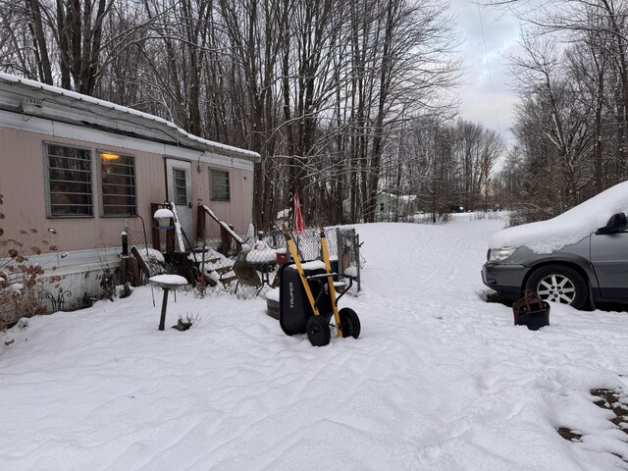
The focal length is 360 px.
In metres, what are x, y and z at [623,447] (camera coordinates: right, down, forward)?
(1.76, 1.21, 2.08)

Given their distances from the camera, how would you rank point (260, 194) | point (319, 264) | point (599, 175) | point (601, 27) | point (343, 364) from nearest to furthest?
point (343, 364), point (319, 264), point (601, 27), point (260, 194), point (599, 175)

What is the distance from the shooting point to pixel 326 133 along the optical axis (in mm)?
17266

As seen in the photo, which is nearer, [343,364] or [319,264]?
[343,364]

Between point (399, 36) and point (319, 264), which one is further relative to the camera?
point (399, 36)

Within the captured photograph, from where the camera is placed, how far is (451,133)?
45000 millimetres

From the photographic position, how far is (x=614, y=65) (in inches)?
635

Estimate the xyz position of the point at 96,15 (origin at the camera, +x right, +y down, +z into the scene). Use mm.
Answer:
(-7603, -7706, 12758)

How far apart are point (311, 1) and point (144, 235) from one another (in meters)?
13.6

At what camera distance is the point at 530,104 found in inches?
1101

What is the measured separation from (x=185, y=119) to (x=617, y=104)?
2126cm

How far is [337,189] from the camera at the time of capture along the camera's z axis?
2306 centimetres

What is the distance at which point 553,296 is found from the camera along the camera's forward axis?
4.92 metres

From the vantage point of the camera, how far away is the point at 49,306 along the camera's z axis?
5.67 meters

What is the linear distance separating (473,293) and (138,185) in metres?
6.85

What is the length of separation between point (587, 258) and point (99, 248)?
7.72 metres

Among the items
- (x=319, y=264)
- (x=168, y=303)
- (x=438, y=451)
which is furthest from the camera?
(x=168, y=303)

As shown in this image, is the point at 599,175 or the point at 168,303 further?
the point at 599,175

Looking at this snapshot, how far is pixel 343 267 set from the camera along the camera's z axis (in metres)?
6.68

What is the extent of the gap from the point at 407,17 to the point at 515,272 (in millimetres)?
17938

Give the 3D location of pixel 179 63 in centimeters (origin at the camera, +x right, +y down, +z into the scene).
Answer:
(-663, -846, 1792)

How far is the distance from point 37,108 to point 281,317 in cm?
516

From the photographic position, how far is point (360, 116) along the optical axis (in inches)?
746
